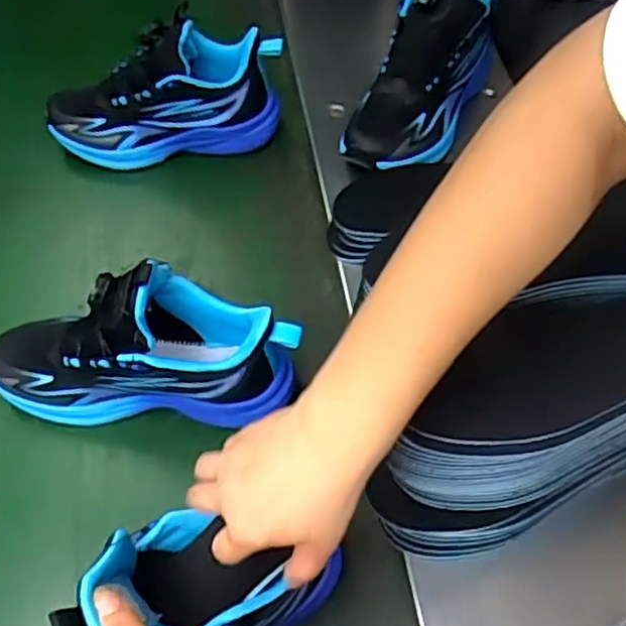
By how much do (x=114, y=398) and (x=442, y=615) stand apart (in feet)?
1.107

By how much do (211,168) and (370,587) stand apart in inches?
18.21

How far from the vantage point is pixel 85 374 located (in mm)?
520

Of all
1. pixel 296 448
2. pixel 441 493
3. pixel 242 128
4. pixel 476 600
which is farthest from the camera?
pixel 242 128

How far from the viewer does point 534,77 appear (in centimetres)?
30.4

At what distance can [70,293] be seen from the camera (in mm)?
655

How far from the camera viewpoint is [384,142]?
660 millimetres

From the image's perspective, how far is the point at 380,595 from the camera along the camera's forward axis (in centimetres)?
47.9

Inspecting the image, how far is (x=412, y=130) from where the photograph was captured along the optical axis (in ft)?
2.195

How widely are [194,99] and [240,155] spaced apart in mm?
81

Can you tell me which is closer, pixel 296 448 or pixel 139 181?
pixel 296 448

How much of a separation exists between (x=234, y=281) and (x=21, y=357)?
0.667 ft

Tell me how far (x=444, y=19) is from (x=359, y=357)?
17.41 inches

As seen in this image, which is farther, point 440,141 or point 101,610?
point 440,141

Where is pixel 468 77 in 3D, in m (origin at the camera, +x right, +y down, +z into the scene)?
(0.158, -0.237, 0.712)

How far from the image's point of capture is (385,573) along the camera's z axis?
48.2 cm

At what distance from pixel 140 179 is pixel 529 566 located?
54.6cm

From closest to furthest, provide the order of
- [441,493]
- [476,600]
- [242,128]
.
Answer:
1. [441,493]
2. [476,600]
3. [242,128]

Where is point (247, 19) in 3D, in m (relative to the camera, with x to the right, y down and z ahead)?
(-0.088, -0.387, 0.946)

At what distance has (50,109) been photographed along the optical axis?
0.730 m

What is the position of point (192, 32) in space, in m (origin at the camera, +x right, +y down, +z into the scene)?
(-0.119, -0.273, 0.698)

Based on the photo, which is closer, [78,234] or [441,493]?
[441,493]

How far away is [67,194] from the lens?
722 millimetres
